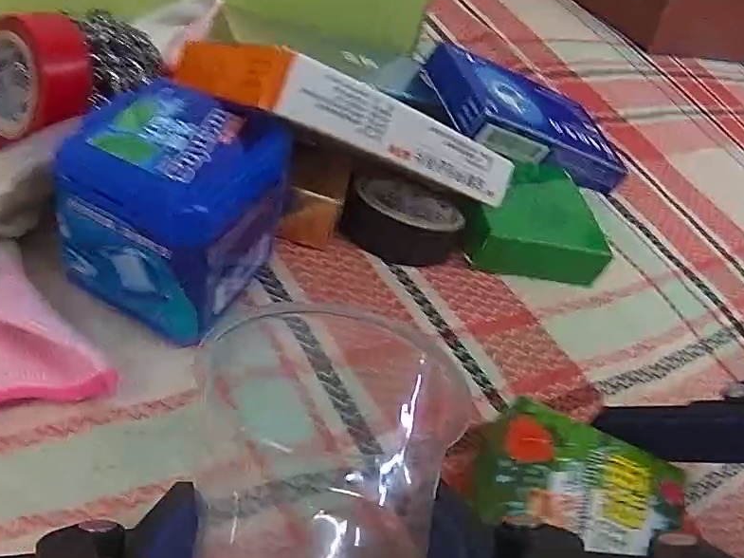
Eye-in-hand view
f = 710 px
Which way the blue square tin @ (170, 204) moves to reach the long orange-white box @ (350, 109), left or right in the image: right.
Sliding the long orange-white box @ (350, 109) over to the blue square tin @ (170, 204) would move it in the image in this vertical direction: down.
